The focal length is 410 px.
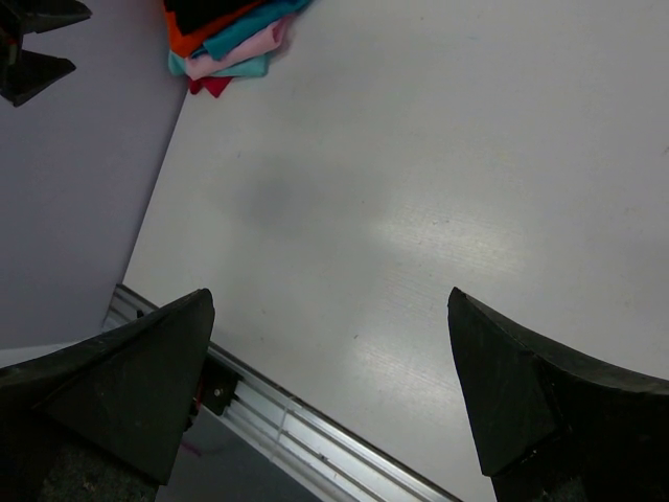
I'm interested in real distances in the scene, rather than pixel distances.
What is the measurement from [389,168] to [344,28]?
0.867 ft

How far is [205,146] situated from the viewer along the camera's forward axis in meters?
0.780

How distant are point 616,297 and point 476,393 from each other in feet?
1.160

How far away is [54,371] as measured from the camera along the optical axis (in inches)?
2.97

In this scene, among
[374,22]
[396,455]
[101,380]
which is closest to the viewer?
[101,380]

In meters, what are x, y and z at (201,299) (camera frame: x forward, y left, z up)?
(0.139, 0.048, -0.017)

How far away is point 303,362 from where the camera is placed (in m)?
0.567

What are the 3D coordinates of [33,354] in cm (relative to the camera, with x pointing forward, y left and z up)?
(75.0, 57.0, -19.4)

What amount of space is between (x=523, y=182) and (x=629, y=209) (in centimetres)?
10.5

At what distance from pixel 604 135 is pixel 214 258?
0.583 metres

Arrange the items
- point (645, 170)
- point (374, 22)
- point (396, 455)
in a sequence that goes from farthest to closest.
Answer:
point (374, 22) → point (396, 455) → point (645, 170)

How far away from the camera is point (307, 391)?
1.819ft

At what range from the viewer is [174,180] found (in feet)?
2.677

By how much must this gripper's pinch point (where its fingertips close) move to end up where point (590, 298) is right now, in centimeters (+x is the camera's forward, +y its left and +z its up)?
(25.2, -24.8, -3.0)

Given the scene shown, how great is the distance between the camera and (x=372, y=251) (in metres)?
0.542

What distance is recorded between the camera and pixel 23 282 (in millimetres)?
707

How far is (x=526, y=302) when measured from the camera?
43.1 cm

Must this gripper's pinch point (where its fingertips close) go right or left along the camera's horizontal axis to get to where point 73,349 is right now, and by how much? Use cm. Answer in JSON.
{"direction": "left", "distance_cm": 5.4}

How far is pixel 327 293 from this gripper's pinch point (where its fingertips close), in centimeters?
42.1

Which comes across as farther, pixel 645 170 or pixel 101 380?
pixel 645 170

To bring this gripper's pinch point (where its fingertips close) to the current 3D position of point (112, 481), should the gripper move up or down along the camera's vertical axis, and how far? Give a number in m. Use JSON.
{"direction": "down", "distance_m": 0.031}

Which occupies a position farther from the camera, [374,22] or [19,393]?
[374,22]

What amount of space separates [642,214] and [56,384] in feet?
1.539

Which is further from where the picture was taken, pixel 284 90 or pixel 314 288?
pixel 284 90

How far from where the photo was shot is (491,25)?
512mm

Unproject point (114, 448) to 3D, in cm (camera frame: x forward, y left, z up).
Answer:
(8.7, 4.9, -4.3)

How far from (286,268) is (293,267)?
0.012 metres
